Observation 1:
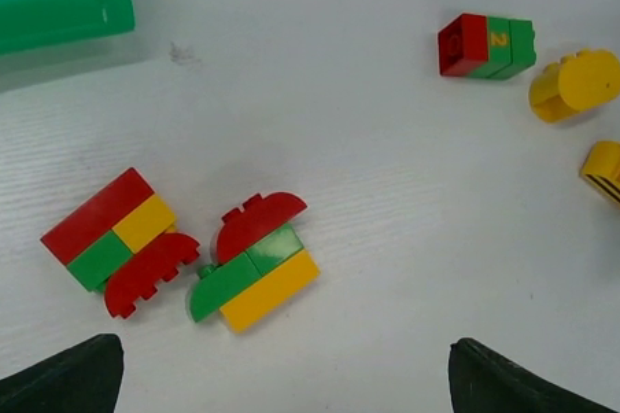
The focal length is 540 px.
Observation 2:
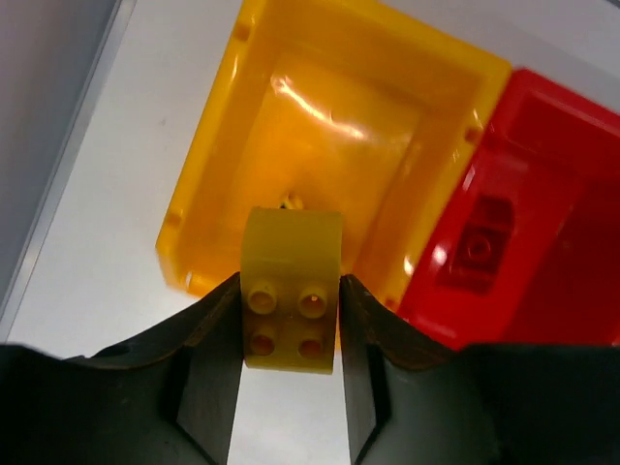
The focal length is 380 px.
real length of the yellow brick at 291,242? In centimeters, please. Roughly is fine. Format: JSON {"answer_cm": 6}
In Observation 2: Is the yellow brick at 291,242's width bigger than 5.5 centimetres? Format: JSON {"answer": false}
